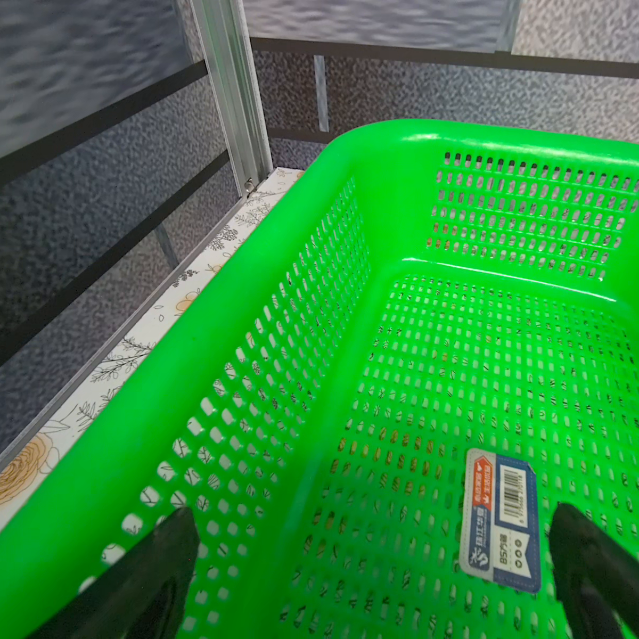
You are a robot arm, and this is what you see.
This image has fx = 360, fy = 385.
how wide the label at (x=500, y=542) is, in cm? 3.4 centimetres or so.
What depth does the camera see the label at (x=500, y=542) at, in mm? About 164 millimetres from the camera.
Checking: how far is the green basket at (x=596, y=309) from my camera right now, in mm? 258 millimetres or so.
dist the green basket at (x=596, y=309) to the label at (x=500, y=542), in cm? Close to 17.2 centimetres.
